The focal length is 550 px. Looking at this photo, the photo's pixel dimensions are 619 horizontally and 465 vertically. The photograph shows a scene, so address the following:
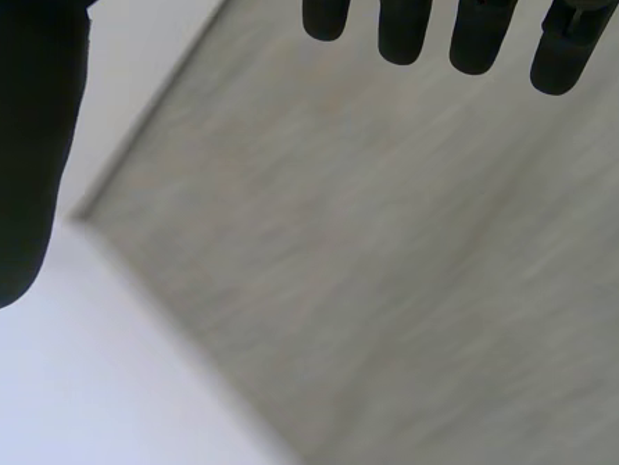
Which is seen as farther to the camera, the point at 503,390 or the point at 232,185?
the point at 232,185

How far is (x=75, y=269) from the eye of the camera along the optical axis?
2.394 ft

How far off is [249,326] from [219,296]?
7.1 cm

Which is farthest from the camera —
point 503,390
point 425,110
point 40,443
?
point 425,110

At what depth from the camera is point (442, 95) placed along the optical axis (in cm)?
70.2

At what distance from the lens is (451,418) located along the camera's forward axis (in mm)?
590

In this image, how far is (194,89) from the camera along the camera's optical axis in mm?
932

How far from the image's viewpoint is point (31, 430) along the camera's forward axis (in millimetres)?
408

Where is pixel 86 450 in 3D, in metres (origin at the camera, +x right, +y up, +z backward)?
(-0.180, -0.176, -0.429)

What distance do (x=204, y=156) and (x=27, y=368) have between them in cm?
47.7

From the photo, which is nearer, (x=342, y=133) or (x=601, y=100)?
(x=601, y=100)

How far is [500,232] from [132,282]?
53.8 cm

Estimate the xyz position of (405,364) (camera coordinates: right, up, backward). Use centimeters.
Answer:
(11.2, -15.3, -63.0)

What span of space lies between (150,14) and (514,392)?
30.20 inches

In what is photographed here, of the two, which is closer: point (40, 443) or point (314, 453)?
point (40, 443)

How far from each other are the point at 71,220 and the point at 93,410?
50.9cm

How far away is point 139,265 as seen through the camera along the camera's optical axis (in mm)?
884

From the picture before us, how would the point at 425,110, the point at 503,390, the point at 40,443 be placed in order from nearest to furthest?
the point at 40,443 < the point at 503,390 < the point at 425,110

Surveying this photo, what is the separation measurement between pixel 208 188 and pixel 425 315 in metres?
0.401

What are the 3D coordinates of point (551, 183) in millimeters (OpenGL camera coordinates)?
(267, 53, -607)

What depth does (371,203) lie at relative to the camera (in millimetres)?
710

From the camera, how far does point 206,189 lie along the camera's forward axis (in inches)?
33.77

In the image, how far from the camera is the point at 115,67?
891mm
